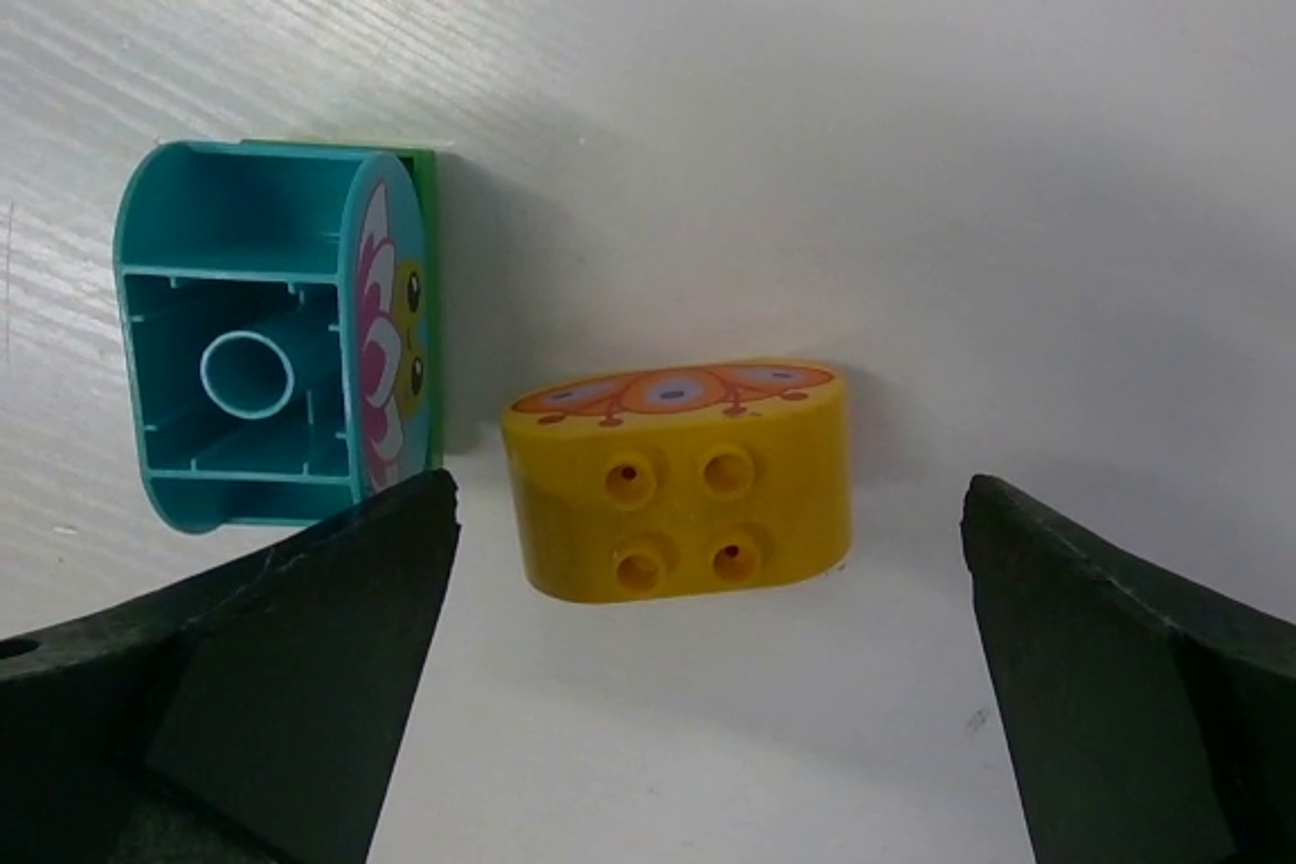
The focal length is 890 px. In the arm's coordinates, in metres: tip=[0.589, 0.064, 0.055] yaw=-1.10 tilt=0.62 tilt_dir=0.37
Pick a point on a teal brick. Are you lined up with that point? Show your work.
Teal brick: at (259, 370)
Where the gripper would land, going straight down: (705, 491)
Gap right in the image ≈ -0.067 m
Gap up in the image ≈ 0.024 m
Image right, in the arm's axes = (cos(yaw), sin(yaw)) = (cos(-1.10), sin(-1.10)) = (0.454, -0.891)
Image up, in the arm's axes = (-sin(yaw), cos(yaw)) = (0.891, 0.454)
Move = gap right * image right + gap up * image up = -0.067 * (0.454, -0.891) + 0.024 * (0.891, 0.454) = (-0.009, 0.071) m
Goal = tip + move = (0.589, 0.064) + (-0.009, 0.071) = (0.580, 0.135) m
Distance to move = sqrt((-0.009)^2 + 0.071^2) = 0.072 m
Lined up (within 0.02 m)? 0.072 >= 0.02, so no
